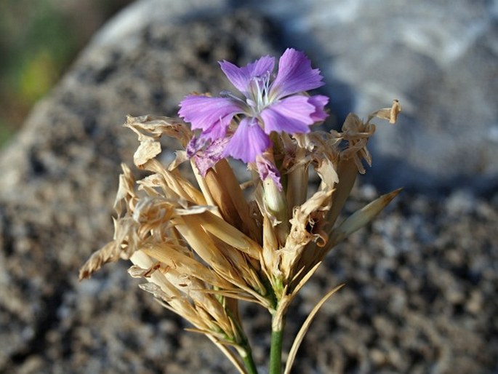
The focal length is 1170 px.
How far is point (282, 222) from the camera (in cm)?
18.3
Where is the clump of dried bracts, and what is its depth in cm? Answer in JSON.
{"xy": [237, 230], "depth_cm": 18.4}
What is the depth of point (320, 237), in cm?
18.5
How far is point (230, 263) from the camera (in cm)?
18.8
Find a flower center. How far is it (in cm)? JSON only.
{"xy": [259, 93], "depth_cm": 17.9}
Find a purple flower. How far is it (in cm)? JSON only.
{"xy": [254, 109], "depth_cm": 17.7}
